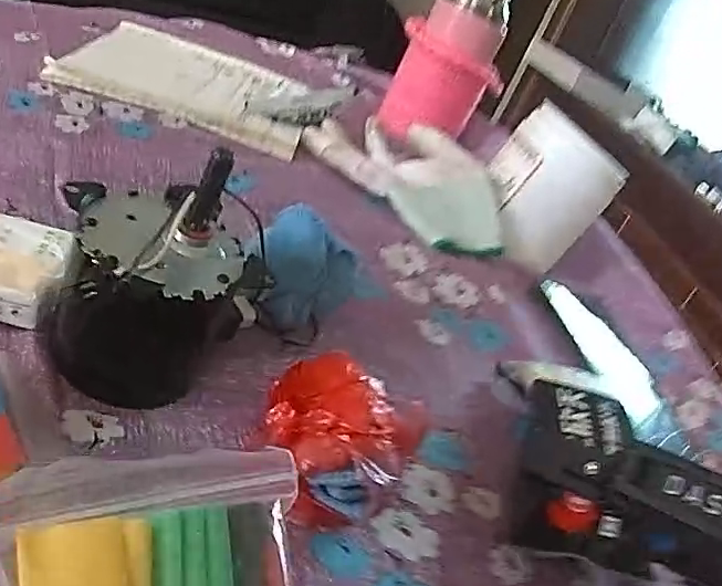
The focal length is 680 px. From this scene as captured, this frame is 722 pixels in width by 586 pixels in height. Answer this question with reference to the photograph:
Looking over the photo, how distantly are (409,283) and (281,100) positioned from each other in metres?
0.196

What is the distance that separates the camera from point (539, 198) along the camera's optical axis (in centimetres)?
46.2

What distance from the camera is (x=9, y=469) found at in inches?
6.13

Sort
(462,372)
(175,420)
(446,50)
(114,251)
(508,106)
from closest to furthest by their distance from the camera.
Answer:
1. (114,251)
2. (175,420)
3. (462,372)
4. (446,50)
5. (508,106)

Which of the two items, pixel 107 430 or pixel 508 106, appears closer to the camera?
pixel 107 430

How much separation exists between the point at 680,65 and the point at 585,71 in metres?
0.350

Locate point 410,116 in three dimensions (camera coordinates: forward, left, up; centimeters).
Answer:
(60.2, -5.1, 15.9)

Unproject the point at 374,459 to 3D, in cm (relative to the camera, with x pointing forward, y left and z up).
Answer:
(20.8, -0.5, -5.1)

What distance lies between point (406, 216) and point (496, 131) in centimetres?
25.5

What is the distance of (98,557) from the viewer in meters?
0.087

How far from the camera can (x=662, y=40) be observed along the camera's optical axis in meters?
1.432

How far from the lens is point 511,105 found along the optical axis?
1.550m

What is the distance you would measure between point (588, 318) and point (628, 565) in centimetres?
25.0

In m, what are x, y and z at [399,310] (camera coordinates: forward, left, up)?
(0.355, -0.020, -0.008)

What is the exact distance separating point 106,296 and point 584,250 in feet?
1.432

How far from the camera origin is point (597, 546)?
24.3 cm

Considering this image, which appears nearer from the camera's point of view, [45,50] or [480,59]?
[45,50]

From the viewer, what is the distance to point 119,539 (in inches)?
3.53

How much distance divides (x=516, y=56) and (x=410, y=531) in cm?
158.8

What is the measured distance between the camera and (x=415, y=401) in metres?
0.295

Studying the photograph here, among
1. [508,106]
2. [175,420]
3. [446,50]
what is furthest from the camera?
[508,106]

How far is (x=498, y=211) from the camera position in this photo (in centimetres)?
45.1

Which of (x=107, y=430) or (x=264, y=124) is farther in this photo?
(x=264, y=124)
